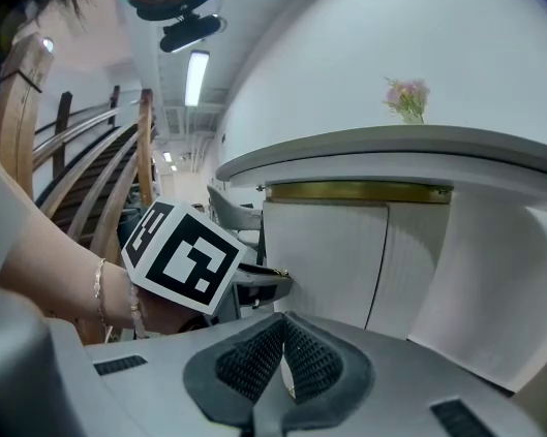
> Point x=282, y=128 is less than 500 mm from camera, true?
No.
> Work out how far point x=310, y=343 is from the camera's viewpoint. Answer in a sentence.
From the lens, point x=310, y=343 is about 64 mm away.
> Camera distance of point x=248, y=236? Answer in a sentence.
The z-distance from the camera to point x=248, y=236 is 1048 mm.
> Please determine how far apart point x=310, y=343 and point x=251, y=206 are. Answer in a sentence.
In the real scene, point x=310, y=343 and point x=251, y=206 are separated by 1342 mm, point to point.
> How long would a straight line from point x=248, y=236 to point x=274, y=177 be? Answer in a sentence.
Between point x=248, y=236 and point x=274, y=177, the distance is 914 mm.
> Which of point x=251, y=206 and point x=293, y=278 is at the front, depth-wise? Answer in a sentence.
Depth-wise, of point x=251, y=206 and point x=293, y=278, the nearer is point x=293, y=278.
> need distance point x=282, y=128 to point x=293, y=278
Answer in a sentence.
The distance separating point x=282, y=128 and point x=293, y=278 is roughly 1247 mm.
